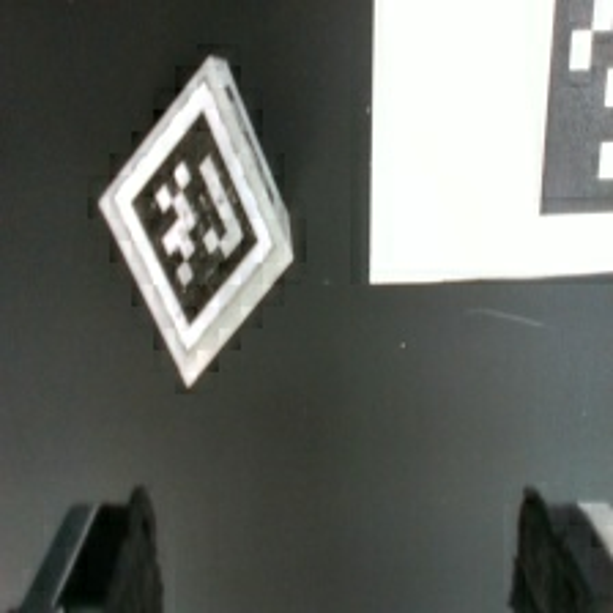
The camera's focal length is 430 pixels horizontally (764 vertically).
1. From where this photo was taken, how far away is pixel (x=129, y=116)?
0.121 m, roughly.
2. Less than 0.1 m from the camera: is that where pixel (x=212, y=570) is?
No.
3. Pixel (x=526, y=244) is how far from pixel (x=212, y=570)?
0.118 m or so.
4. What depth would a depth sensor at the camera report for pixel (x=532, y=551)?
It's 0.078 m away.
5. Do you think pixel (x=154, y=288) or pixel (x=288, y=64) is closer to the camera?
Closer: pixel (x=154, y=288)
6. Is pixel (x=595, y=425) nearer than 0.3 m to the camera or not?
Yes.
